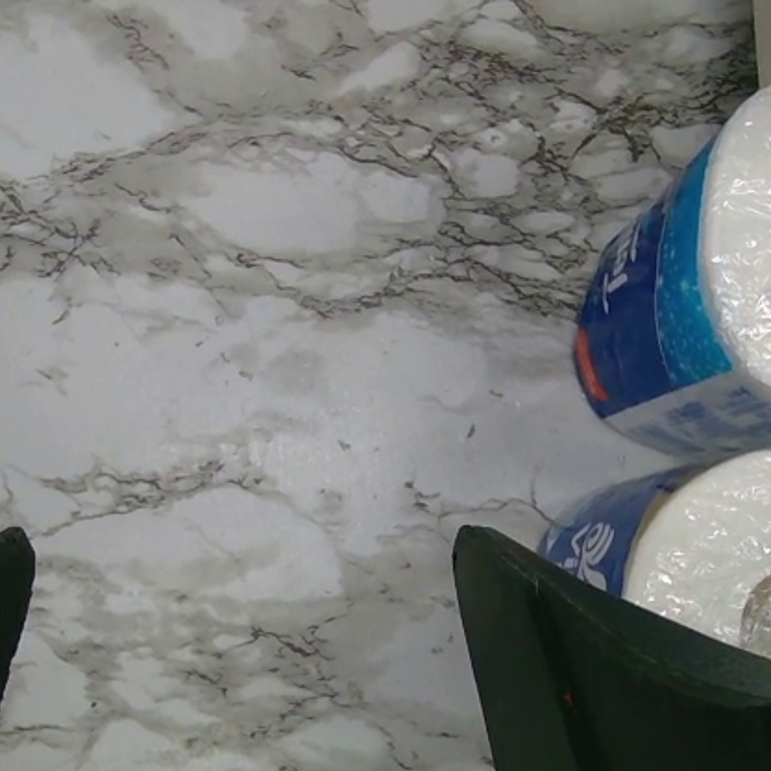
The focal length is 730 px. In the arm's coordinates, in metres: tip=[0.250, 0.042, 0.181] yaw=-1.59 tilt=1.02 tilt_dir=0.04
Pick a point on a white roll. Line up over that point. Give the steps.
White roll: pixel (742, 550)
Where the gripper would land: (292, 552)
Error right in the picture ≈ 0.133 m
Error up in the picture ≈ -0.001 m
Picture right, in the arm's axes = (cos(yaw), sin(yaw)) = (cos(-1.59), sin(-1.59)) = (-0.019, -1.000)
Picture up, in the arm's axes = (-sin(yaw), cos(yaw)) = (1.000, -0.019)
Move = error right × picture right + error up × picture up = 0.133 × (-0.019, -1.000) + (-0.001) × (1.000, -0.019) = (-0.004, -0.133) m
Target = tip + move = (0.250, 0.042) + (-0.004, -0.133) = (0.246, -0.091) m
Distance to move = √((-0.004)² + (-0.133)²) = 0.133 m
Lined up to begin with (within 0.02 m)? 0.133 ≥ 0.02, so no
